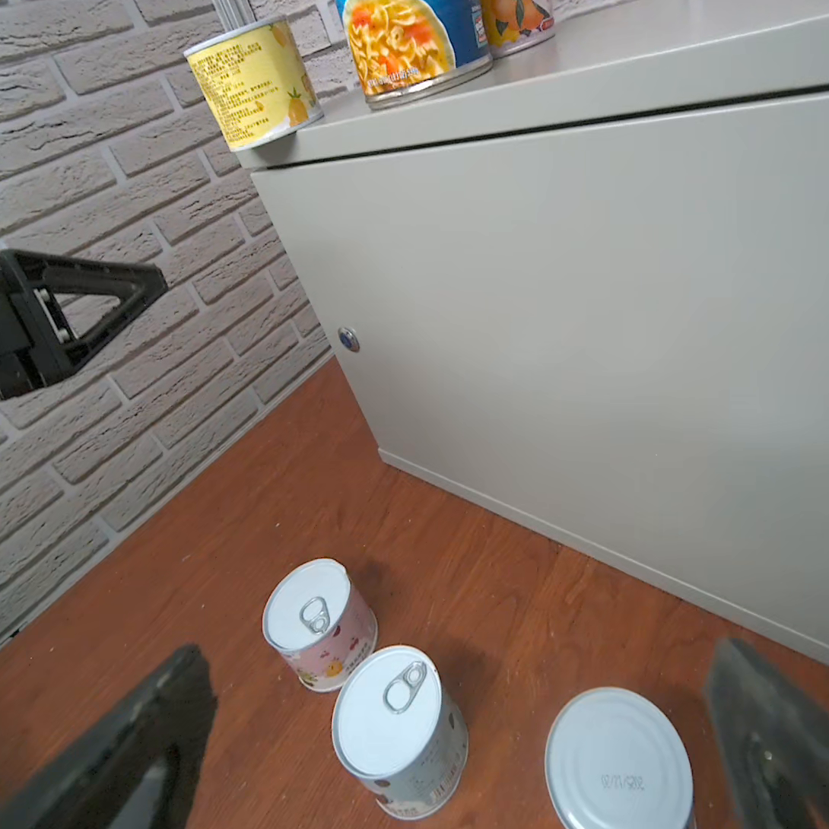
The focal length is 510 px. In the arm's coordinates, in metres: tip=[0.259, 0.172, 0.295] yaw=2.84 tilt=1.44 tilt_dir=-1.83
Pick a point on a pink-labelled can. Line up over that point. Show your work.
Pink-labelled can: pixel (318, 621)
Where the gripper would land: below the picture
Offset right in the picture: about -0.184 m
Offset up in the picture: about 0.181 m
Picture right, in the arm's axes = (cos(yaw), sin(yaw)) = (cos(2.84), sin(2.84)) = (-0.955, 0.297)
Picture up, in the arm's axes = (-sin(yaw), cos(yaw)) = (-0.297, -0.955)
Move = offset right * picture right + offset up * picture up = -0.184 * (-0.955, 0.297) + 0.181 * (-0.297, -0.955) = (0.122, -0.228) m
Target = tip + move = (0.259, 0.172) + (0.122, -0.228) = (0.381, -0.056) m
Length of the move = sqrt(0.122^2 + (-0.228)^2) = 0.259 m
Lined up already (within 0.02 m)? 0.259 >= 0.02, so no
